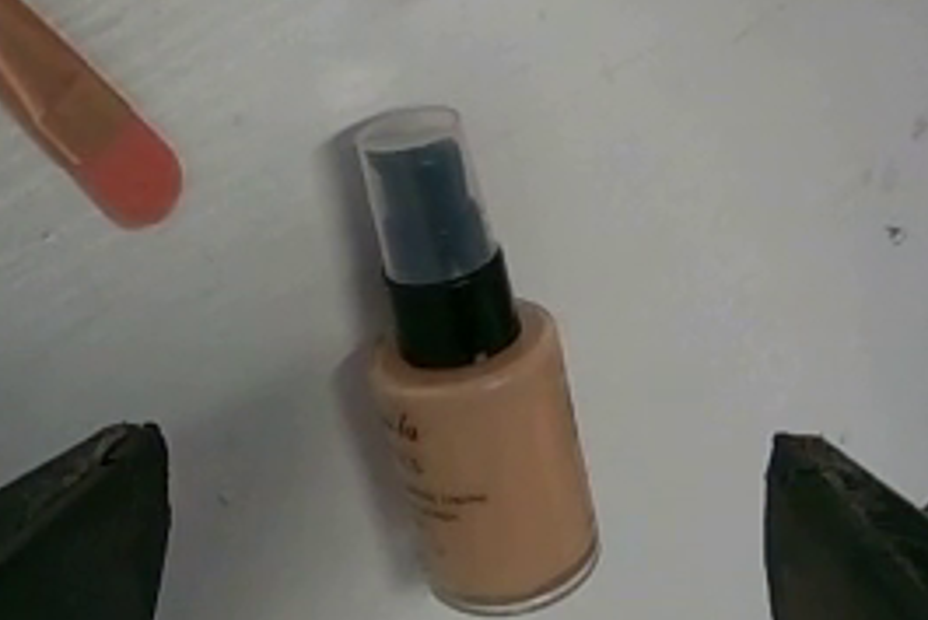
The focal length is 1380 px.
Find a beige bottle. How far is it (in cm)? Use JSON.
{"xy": [471, 376], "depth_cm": 24.7}
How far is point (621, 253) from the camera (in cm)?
29.7
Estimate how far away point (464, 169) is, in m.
0.24
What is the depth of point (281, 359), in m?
0.26
